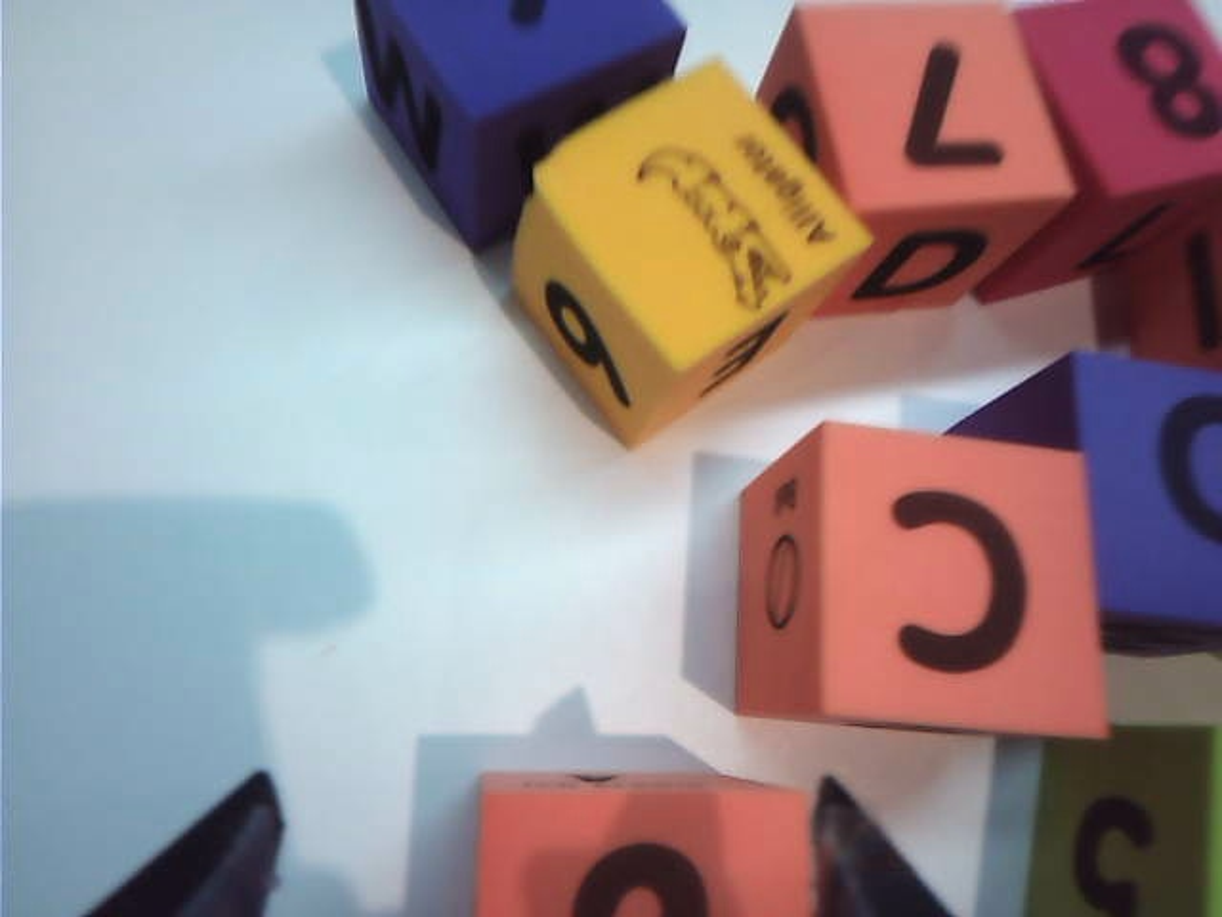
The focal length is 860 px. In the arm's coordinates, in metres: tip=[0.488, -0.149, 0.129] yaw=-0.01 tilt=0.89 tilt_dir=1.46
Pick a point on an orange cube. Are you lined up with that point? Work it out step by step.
Orange cube: at (642, 853)
Spot straight below the gripper: (533, 806)
Gap right in the image ≈ 0.016 m
Gap up in the image ≈ -0.006 m
Image right, in the arm's axes = (cos(yaw), sin(yaw)) = (cos(-0.01), sin(-0.01)) = (1.000, -0.010)
Image up, in the arm's axes = (-sin(yaw), cos(yaw)) = (0.010, 1.000)
Move = gap right × image right + gap up × image up = 0.016 × (1.000, -0.010) + (-0.006) × (0.010, 1.000) = (0.016, -0.006) m
Target = tip + move = (0.488, -0.149) + (0.016, -0.006) = (0.504, -0.155) m
Distance to move = √(0.016² + (-0.006)²) = 0.017 m
Lined up (within 0.02 m)? 0.017 < 0.02, so yes
